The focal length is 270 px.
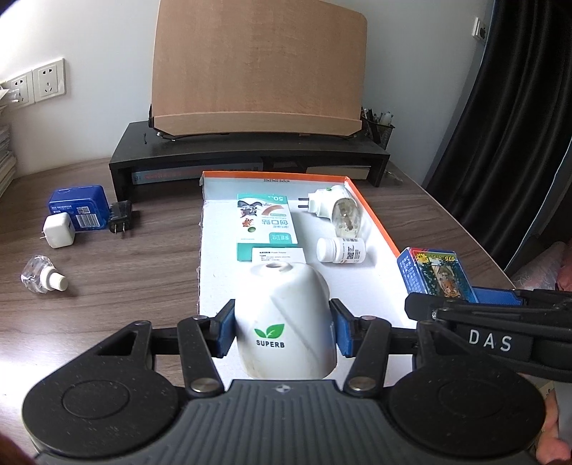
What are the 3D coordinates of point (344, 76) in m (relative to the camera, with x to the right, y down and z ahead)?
(0.114, -0.320, 0.425)

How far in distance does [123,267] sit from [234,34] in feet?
1.277

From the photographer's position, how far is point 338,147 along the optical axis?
1.457 ft

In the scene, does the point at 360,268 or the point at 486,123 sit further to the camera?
the point at 486,123

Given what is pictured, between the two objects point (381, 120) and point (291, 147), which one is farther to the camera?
point (381, 120)

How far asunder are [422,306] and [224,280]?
0.684ft

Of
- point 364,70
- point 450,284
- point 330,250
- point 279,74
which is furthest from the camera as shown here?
point 364,70

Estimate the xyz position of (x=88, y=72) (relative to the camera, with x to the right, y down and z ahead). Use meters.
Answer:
(-0.394, -0.344, 0.338)

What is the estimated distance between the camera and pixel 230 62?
0.353 metres

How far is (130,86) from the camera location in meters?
0.402

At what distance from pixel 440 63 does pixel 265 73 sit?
23.39 inches

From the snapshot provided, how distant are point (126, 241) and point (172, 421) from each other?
32.5 cm

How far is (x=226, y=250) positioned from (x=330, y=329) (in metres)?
0.226

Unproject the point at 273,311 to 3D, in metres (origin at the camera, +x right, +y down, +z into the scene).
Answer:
(-0.005, 0.028, 0.110)

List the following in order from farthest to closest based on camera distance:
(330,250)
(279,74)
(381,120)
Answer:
(381,120), (279,74), (330,250)

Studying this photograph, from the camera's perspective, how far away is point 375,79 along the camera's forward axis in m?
0.569

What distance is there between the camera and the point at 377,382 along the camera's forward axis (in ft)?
0.198

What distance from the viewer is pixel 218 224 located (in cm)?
35.6

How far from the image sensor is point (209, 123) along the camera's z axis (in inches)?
15.01

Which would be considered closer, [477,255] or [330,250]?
[330,250]

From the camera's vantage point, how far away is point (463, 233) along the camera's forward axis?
45.5 centimetres

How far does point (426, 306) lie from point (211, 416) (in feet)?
0.465

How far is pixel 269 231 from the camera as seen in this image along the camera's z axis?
31.2cm
